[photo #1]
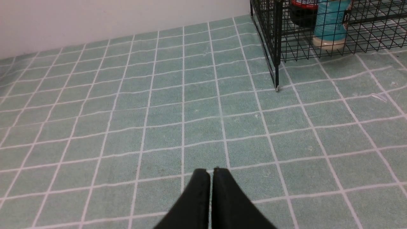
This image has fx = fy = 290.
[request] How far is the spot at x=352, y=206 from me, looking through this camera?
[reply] approximately 9.4 in
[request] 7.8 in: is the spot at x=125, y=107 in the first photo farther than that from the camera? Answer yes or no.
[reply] yes
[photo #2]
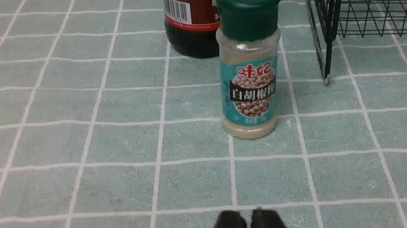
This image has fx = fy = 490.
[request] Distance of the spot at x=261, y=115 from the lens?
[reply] approximately 12.3 in
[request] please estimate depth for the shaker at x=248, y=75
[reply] approximately 11.4 in
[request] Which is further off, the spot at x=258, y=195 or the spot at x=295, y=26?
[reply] the spot at x=295, y=26
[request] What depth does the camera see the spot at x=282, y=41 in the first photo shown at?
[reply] approximately 17.9 in
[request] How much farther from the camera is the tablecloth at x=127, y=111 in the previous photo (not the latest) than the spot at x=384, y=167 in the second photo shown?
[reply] 3.1 in
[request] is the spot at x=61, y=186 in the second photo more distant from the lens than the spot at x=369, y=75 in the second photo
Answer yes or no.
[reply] no
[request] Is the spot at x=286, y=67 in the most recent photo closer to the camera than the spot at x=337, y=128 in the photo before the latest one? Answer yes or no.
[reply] no
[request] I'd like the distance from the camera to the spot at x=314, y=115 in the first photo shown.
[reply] approximately 12.8 in
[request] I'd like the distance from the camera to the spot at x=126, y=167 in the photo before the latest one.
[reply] approximately 12.0 in
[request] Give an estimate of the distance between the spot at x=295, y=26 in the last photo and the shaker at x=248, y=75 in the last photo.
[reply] approximately 6.3 in
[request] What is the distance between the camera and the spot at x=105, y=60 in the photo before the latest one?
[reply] approximately 19.5 in
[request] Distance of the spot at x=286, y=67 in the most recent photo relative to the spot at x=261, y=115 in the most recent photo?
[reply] approximately 3.3 in
